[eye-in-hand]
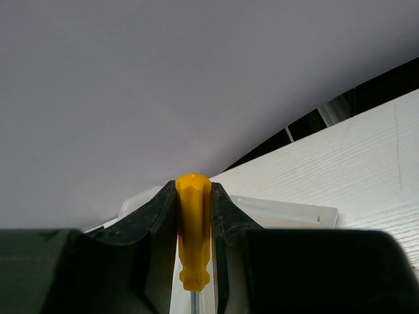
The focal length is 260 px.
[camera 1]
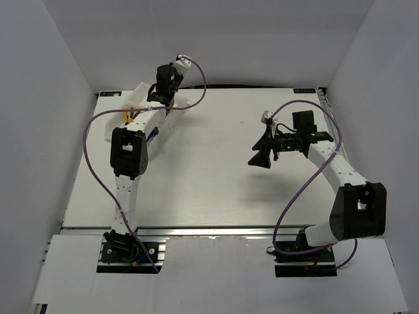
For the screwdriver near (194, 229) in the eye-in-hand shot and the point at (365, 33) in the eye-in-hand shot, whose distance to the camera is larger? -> point at (365, 33) in the eye-in-hand shot
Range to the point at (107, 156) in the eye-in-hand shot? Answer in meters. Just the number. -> 0.324
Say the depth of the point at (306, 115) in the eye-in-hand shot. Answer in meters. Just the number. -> 0.344
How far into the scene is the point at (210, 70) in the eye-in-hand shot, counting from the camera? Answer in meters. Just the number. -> 0.245
